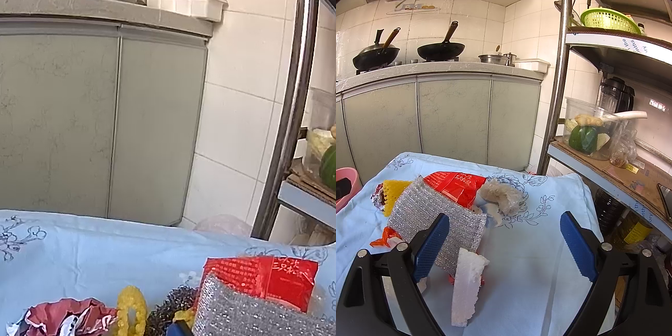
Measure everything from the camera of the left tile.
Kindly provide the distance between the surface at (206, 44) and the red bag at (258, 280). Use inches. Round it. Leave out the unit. 40
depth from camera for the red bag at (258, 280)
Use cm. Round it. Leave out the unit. 24
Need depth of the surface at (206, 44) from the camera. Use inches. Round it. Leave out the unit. 44
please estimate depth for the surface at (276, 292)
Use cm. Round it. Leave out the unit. 23
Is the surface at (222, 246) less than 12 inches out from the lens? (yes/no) No
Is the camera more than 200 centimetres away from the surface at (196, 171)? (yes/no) No
